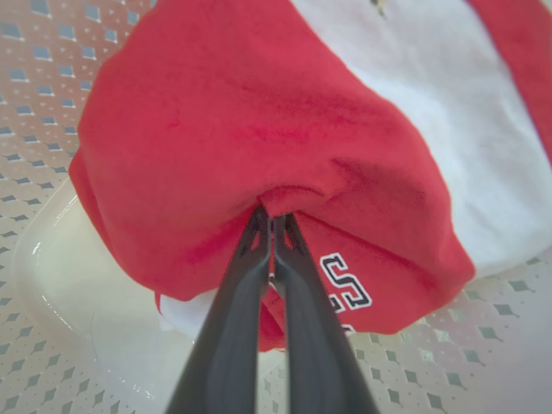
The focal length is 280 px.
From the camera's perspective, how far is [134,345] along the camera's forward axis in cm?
17.8

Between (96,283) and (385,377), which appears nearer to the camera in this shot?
(385,377)

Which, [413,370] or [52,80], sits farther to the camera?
[413,370]

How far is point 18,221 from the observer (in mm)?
142

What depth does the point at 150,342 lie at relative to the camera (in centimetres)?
18.1

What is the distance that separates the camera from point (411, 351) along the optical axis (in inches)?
5.33

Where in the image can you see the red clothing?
(239, 132)

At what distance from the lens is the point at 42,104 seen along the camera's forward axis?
11.0 cm

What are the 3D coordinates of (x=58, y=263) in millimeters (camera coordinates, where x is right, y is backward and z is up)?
(-133, -163, -34)

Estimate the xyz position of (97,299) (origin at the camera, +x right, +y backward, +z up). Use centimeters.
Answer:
(-11.2, -17.1, -5.8)

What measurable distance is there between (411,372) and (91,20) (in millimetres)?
198

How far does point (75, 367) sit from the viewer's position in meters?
0.165

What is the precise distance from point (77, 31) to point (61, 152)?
68 millimetres

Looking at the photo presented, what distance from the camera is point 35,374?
14.9cm

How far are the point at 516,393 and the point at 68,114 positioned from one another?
0.698 feet

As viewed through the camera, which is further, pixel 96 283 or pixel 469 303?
pixel 96 283

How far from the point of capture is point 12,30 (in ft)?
0.261

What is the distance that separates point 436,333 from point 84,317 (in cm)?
19.7
